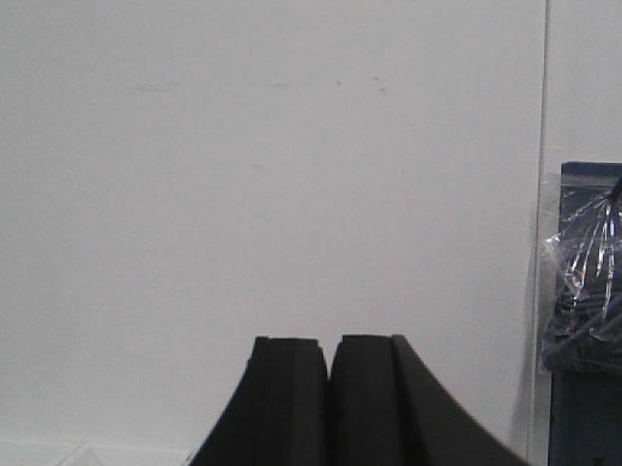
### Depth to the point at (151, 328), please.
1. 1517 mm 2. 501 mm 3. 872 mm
3

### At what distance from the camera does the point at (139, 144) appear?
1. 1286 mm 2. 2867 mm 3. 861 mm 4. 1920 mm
3

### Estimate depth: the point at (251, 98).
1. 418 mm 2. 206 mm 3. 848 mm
3

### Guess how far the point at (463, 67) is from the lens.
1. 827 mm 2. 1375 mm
1

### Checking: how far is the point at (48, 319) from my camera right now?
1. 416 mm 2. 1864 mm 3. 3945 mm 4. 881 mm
4

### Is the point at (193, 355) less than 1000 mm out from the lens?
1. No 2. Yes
2

